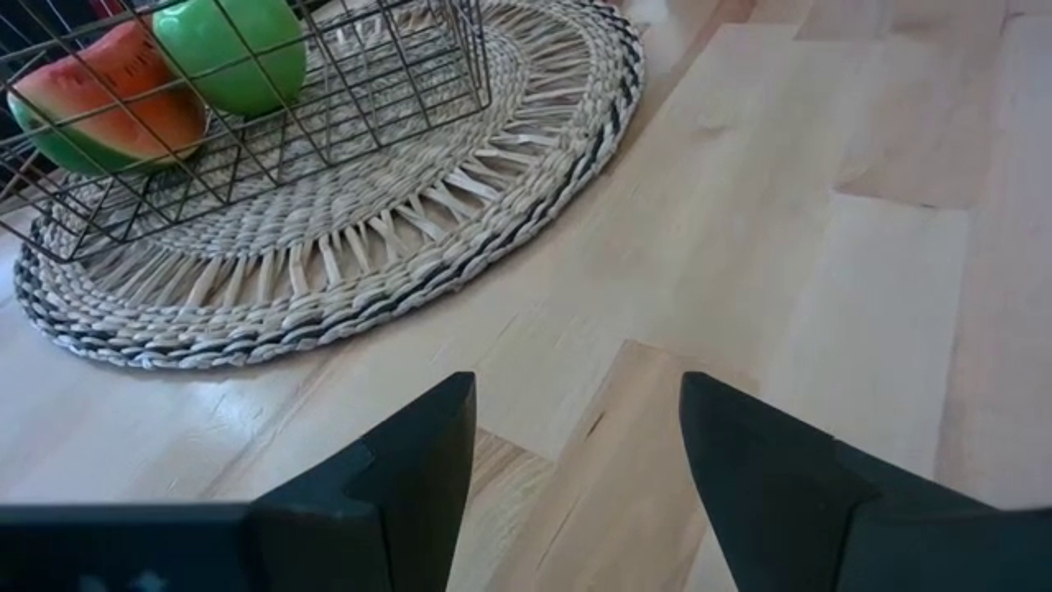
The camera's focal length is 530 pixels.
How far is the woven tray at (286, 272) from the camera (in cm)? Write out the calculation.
True size ≈ 28.8 cm
Edges: (77, 355), (642, 54)
Apparent size = √((642 − 77)² + (355 − 54)²) = 640 px
Distance from the camera = focal length × true size ÷ apparent size = 530 × 28.8 ÷ 640 = 23.9 cm
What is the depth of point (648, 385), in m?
0.156
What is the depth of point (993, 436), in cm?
12.8
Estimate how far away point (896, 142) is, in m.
0.210
